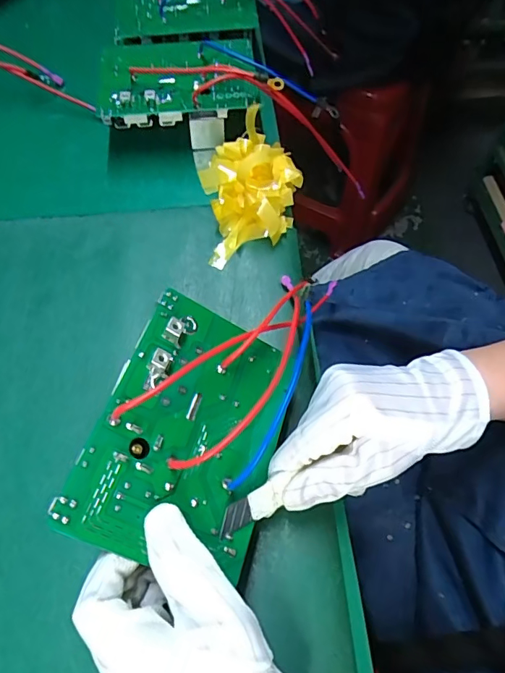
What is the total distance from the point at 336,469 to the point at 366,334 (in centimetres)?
22.9

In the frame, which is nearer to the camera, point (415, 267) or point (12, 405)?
point (12, 405)

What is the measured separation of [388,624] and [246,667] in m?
0.25

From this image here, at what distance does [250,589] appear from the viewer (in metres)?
0.31

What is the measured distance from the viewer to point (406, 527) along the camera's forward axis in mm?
416

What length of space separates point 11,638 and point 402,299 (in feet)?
1.61

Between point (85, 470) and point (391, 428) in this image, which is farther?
point (391, 428)

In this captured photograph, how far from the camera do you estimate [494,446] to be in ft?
1.32

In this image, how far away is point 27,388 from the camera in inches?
14.60

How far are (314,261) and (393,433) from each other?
1.05 meters

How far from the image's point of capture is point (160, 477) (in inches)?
10.56

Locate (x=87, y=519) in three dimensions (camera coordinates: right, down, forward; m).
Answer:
(-0.085, 0.094, 0.242)

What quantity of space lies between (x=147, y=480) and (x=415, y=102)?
103.7 centimetres

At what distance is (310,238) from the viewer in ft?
4.27

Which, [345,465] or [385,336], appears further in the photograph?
[385,336]

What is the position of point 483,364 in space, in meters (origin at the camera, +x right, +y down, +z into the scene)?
(0.164, 0.020, 0.331)

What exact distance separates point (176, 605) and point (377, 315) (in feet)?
1.11

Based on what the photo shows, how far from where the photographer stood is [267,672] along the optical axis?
227mm

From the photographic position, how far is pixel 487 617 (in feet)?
1.14

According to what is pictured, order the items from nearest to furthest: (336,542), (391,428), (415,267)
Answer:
(391,428)
(336,542)
(415,267)

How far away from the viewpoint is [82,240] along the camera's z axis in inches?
17.25

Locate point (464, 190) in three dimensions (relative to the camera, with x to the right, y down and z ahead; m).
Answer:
(0.614, -0.422, 1.355)

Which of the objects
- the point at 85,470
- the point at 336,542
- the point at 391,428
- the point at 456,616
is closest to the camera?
the point at 85,470
